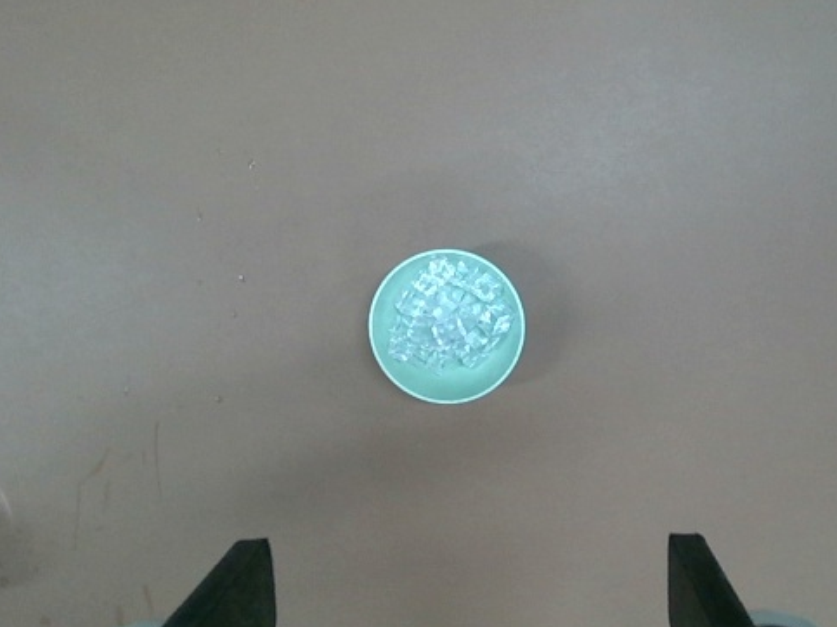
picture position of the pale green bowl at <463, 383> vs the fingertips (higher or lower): higher
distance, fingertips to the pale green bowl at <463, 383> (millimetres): 441
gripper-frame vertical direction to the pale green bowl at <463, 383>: down
